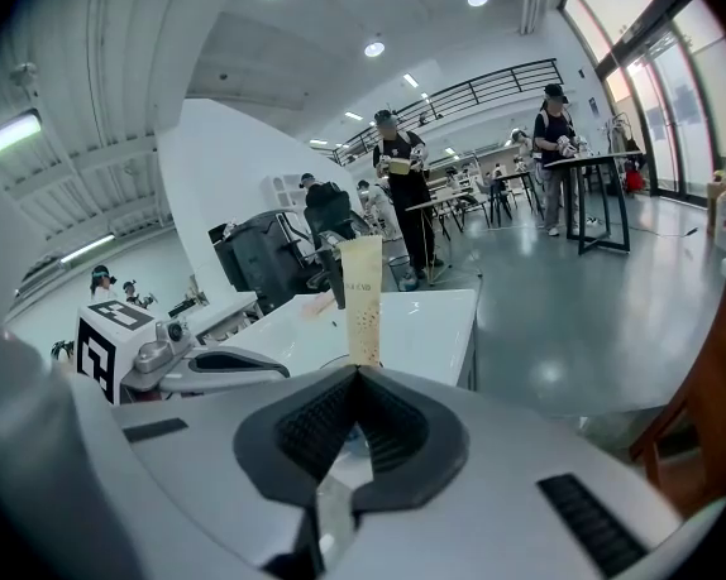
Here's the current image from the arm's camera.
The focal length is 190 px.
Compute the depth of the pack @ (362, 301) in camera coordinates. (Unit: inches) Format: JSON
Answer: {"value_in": 6.1}
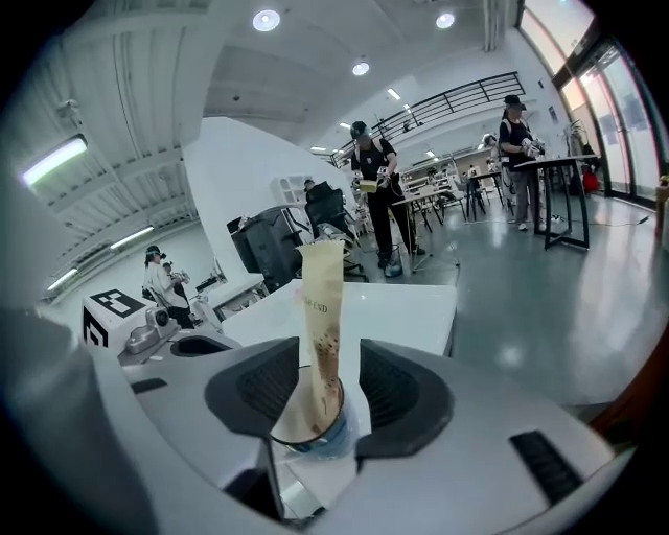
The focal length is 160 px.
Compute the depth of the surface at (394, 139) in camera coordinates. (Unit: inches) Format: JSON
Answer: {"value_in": 171.9}
